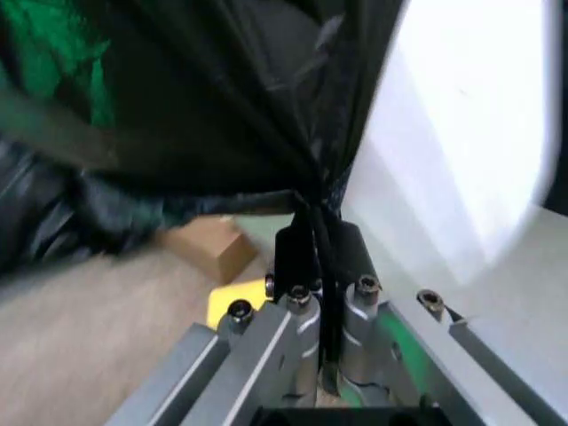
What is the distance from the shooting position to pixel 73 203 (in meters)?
0.60

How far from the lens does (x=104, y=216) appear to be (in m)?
0.61

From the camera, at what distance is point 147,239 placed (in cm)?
64.2

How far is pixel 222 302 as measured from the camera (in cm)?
46.1

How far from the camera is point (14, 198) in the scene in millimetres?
558

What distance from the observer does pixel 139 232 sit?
0.62 m
